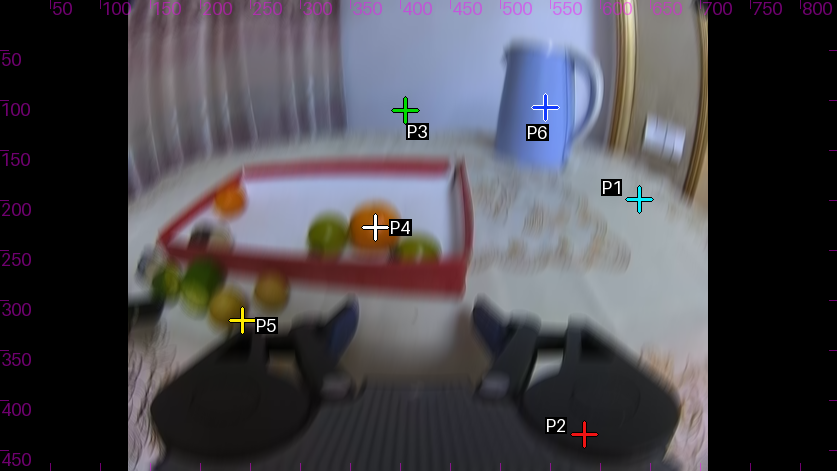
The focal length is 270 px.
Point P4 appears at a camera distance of 0.21 metres.
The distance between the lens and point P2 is 0.03 metres.
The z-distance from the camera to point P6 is 0.38 metres.
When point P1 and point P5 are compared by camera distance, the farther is point P1.
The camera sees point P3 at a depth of 1.11 metres.
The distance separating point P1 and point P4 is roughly 0.44 metres.
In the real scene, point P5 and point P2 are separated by 0.20 metres, point to point.
